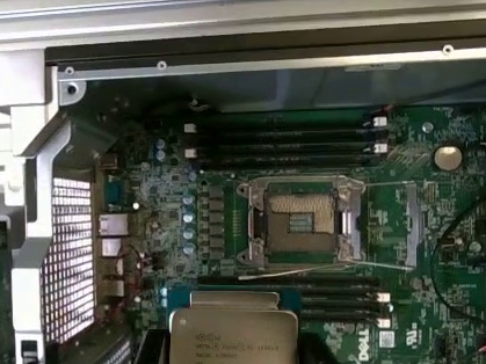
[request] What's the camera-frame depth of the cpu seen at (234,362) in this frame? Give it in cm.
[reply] 13.1 centimetres, roughly.
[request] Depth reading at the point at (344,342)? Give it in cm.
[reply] Its depth is about 37.3 centimetres.
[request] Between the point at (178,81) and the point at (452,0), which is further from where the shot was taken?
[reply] The point at (452,0) is farther.
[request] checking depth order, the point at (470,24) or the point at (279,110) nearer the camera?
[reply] The point at (470,24) is the nearer one.
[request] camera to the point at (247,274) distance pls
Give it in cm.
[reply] It's roughly 37.8 centimetres from the lens.
